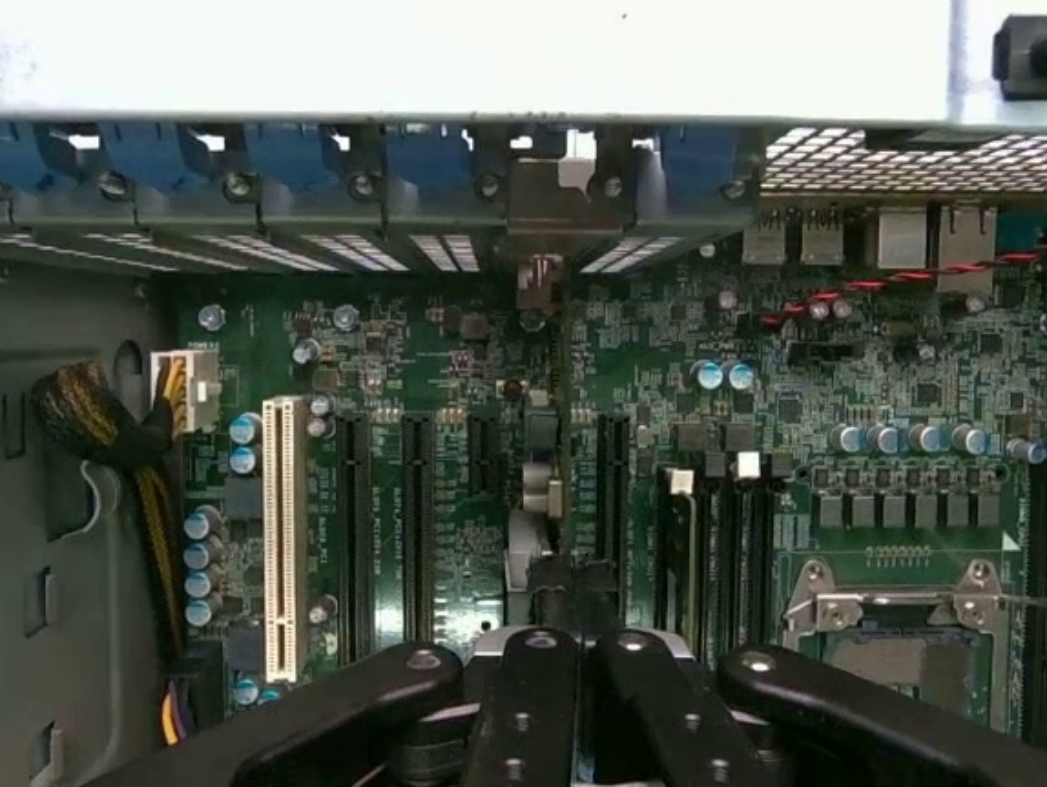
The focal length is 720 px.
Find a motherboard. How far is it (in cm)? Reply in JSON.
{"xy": [803, 481], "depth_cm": 23.0}
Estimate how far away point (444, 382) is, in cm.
22.5
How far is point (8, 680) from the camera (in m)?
0.156
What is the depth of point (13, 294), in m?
0.156
